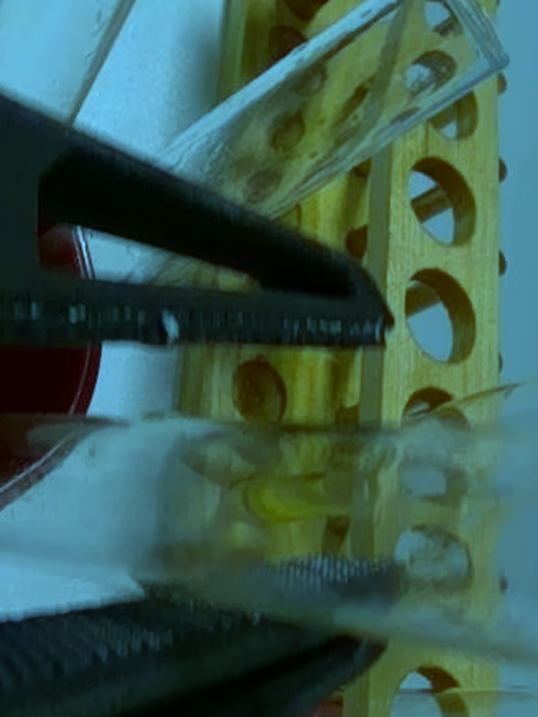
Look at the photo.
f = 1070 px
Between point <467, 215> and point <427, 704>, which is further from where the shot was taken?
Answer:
point <467, 215>
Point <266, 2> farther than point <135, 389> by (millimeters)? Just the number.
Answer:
49
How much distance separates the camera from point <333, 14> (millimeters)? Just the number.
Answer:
351
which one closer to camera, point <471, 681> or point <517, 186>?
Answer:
point <471, 681>
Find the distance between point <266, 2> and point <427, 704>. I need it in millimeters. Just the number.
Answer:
225
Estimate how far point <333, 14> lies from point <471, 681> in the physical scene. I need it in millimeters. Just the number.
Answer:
227
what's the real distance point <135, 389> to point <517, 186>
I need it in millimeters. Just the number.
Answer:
203
